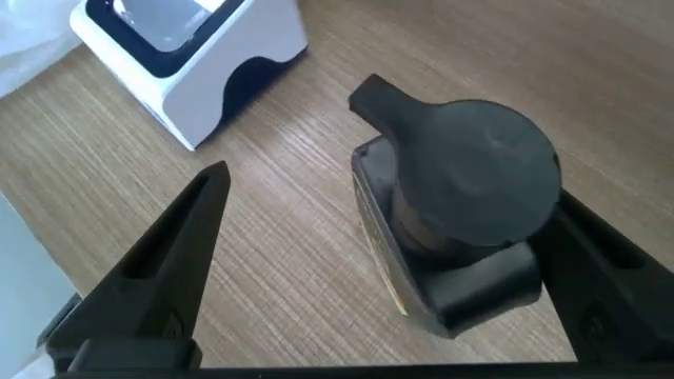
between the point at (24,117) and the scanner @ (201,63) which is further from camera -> point at (24,117)
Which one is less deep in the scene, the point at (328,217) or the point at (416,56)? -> point at (328,217)
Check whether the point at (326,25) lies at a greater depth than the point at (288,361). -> Yes.
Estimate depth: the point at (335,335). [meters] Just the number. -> 0.184
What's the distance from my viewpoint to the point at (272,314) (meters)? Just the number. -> 0.190
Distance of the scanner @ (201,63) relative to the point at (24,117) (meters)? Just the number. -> 0.168
